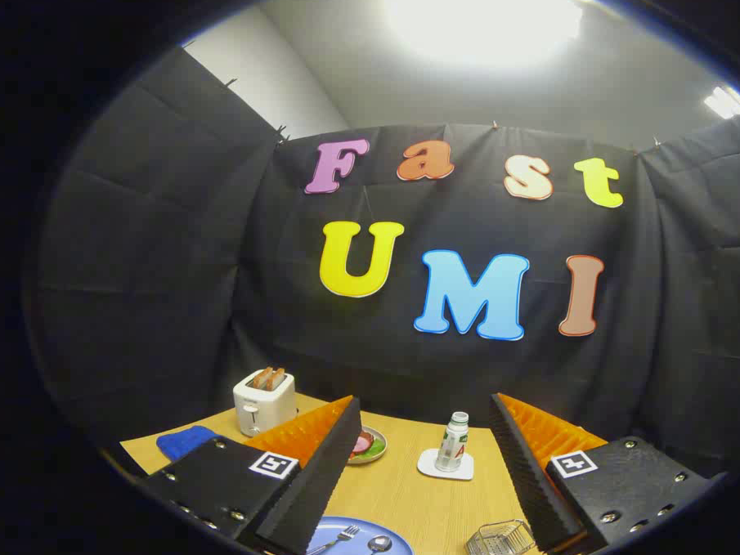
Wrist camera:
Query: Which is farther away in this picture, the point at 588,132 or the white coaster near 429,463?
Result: the point at 588,132
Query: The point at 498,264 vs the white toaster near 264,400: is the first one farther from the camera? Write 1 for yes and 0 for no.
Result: 1
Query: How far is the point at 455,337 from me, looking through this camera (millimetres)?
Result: 717mm
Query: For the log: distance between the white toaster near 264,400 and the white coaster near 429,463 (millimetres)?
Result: 393mm
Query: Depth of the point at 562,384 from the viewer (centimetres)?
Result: 58.4cm
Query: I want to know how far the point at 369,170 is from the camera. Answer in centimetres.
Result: 88.7cm
